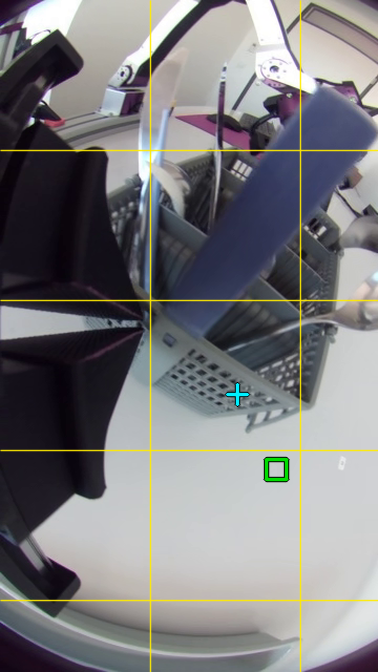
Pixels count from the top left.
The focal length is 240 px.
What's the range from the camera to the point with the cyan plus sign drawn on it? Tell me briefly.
12.1 centimeters or so.
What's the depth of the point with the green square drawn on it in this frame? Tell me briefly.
20.3 centimeters, roughly.
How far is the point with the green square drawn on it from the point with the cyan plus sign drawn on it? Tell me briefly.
Looks like 14.9 centimeters.
